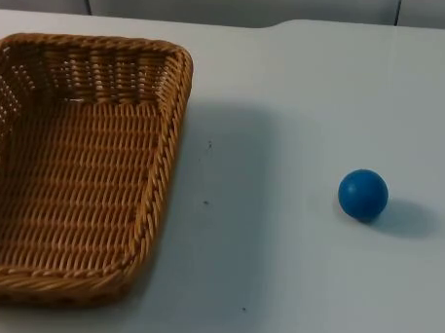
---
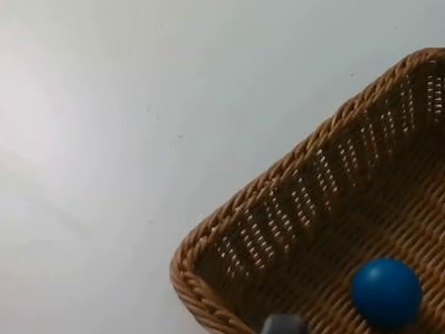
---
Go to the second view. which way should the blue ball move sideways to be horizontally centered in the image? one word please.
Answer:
Left.
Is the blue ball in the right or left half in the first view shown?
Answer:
Right.
